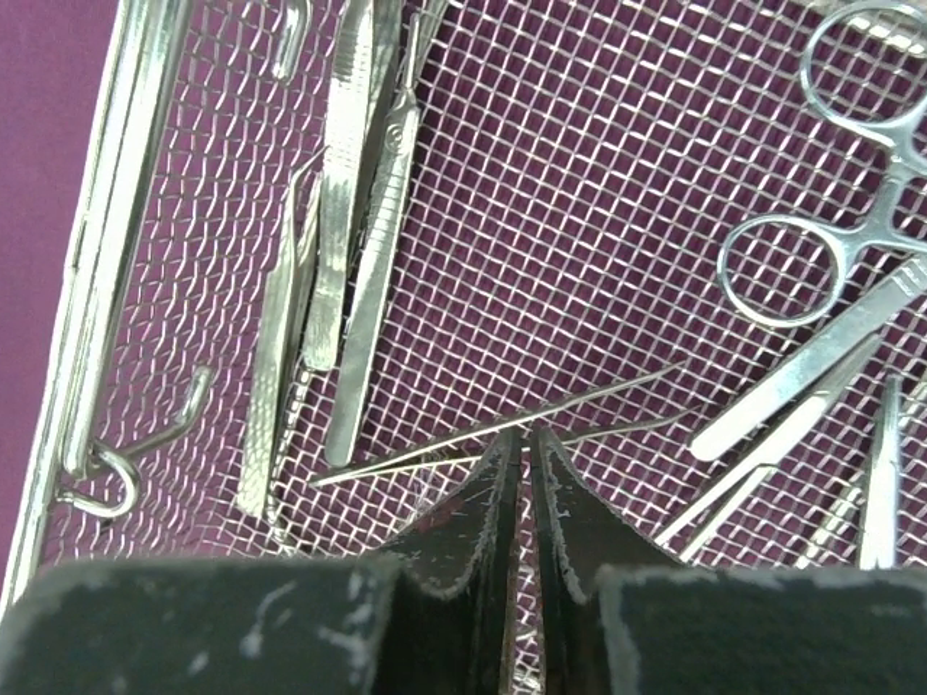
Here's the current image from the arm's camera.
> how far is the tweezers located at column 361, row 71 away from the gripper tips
About 10 cm straight-line.
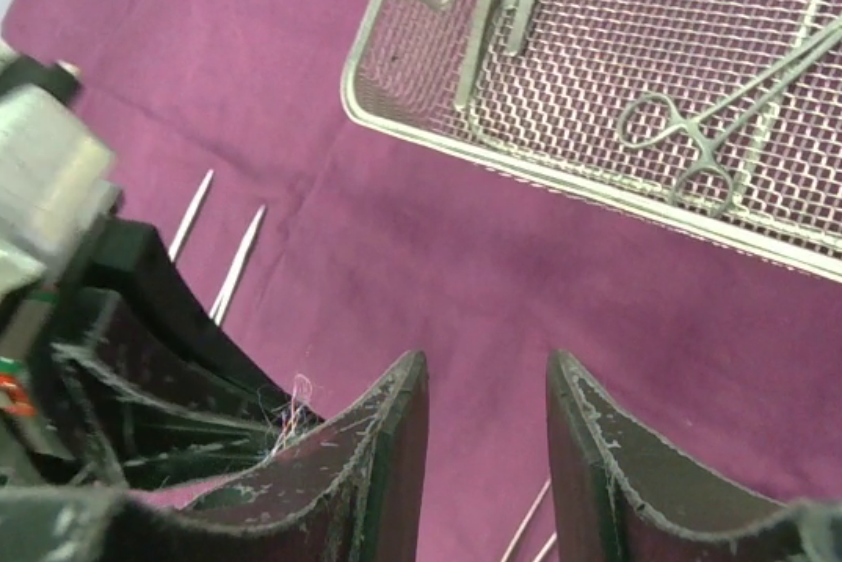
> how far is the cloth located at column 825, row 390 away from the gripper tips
About 17 cm straight-line.
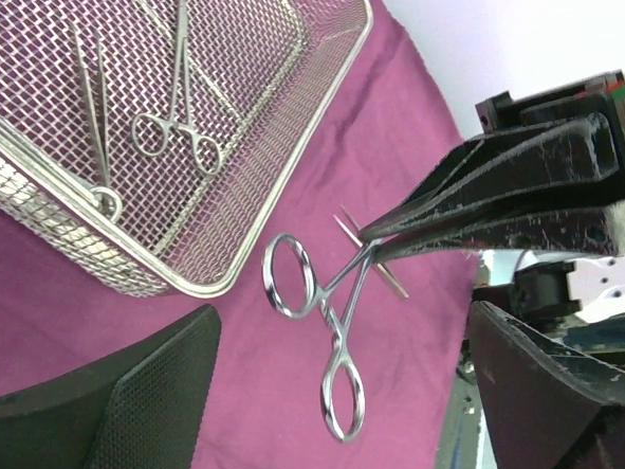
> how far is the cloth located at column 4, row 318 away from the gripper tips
About 18 cm straight-line.
